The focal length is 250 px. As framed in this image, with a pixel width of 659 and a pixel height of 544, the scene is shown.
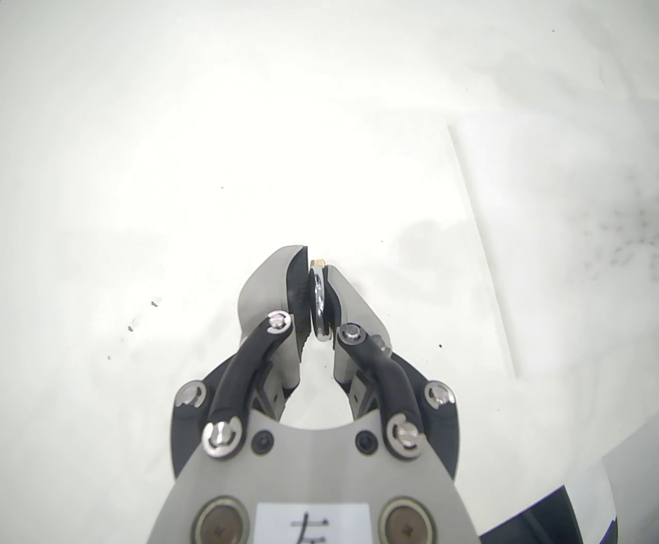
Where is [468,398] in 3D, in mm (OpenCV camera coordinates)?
(108, 92, 173)

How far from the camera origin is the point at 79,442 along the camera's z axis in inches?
6.32

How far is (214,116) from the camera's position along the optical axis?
0.173m

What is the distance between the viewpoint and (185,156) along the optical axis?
0.562ft

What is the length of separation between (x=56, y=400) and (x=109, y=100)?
22.4 cm

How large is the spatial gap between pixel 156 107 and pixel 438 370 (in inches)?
11.04

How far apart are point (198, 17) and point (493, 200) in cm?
26.8

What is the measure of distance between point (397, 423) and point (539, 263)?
0.190 m

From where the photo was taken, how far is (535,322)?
0.577 feet

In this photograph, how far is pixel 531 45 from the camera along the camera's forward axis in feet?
0.610

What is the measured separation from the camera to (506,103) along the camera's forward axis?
0.182 metres

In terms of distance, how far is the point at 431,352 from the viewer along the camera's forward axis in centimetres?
17.3

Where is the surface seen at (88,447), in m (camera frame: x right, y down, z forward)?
(-0.167, 0.126, 0.161)

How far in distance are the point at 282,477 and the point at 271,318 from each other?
4.3cm

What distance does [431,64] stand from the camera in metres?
0.181

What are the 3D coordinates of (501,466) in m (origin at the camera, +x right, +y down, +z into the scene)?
(0.137, 0.147, 0.172)

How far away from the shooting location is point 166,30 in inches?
6.88

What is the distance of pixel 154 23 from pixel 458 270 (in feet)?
0.996
